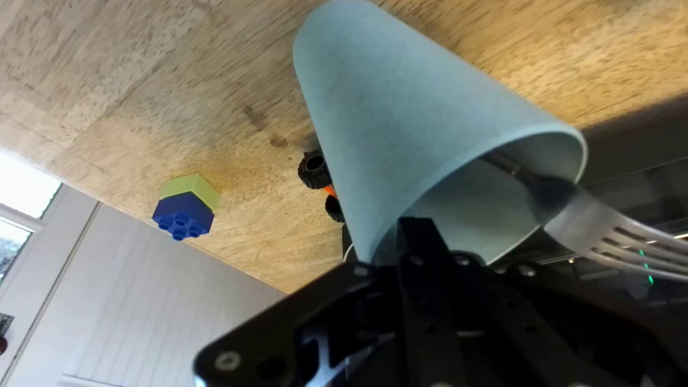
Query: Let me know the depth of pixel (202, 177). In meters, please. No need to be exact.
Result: 0.34 meters from the camera.
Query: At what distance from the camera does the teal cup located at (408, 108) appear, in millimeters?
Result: Close to 129 millimeters.
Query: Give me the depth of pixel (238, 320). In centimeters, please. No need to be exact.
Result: I'd estimate 182 centimeters.
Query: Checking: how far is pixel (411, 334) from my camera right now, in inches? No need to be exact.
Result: It's 3 inches away.
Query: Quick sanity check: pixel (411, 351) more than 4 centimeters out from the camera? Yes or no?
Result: yes
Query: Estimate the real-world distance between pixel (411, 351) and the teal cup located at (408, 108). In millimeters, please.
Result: Around 78 millimeters, point to point.
